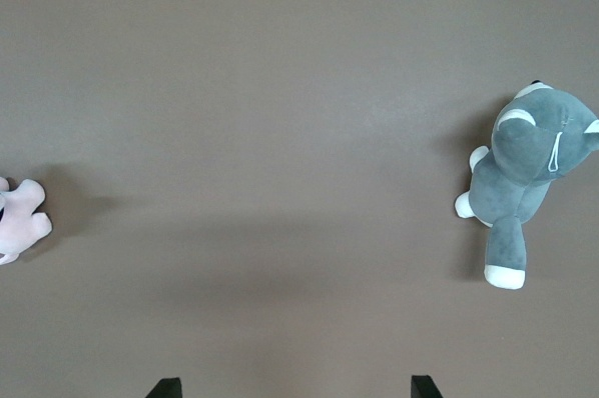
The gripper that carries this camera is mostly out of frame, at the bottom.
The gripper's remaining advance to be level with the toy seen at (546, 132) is 29.9 cm.
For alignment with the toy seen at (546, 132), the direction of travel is right.
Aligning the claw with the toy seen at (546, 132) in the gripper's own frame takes 27.3 cm right and 15.3 cm up.
